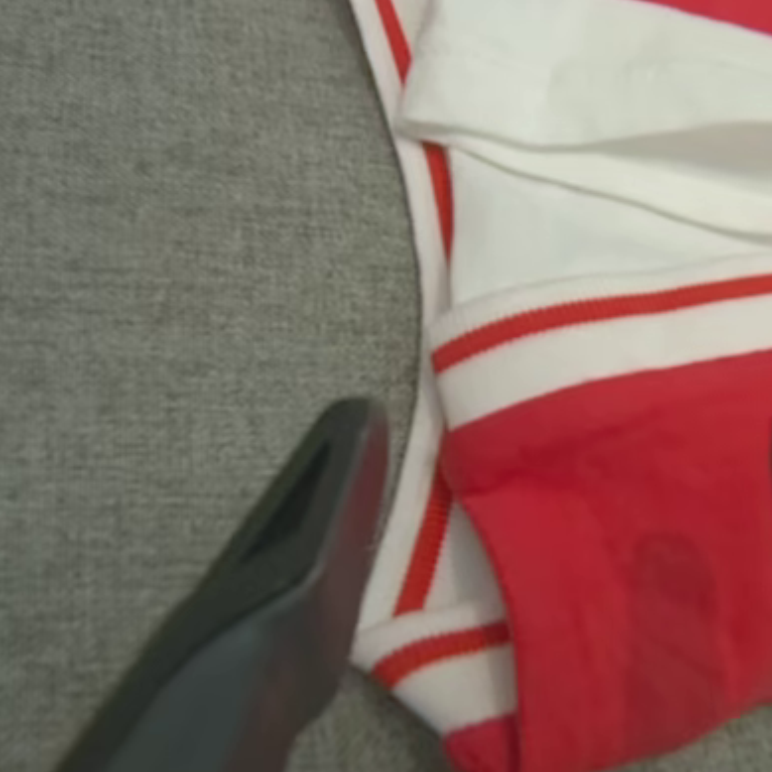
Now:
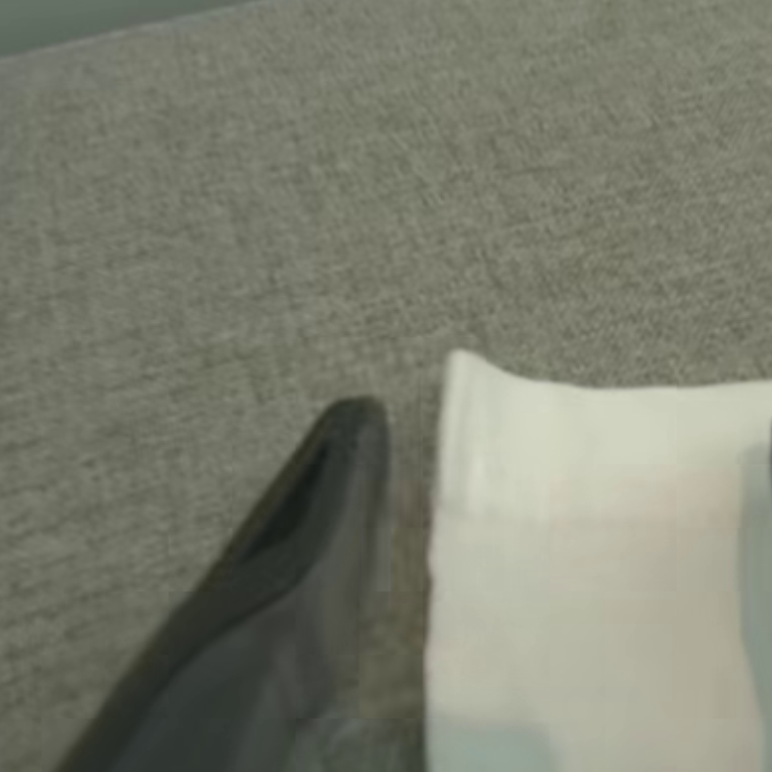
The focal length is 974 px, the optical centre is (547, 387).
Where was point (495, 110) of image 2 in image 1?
out of view
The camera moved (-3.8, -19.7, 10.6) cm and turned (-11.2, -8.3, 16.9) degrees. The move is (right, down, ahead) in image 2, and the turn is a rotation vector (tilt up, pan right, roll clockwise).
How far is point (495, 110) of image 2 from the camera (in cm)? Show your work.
Same point in image 1: out of view, so can't triangulate
Depth by eye ≈ 12.3 cm
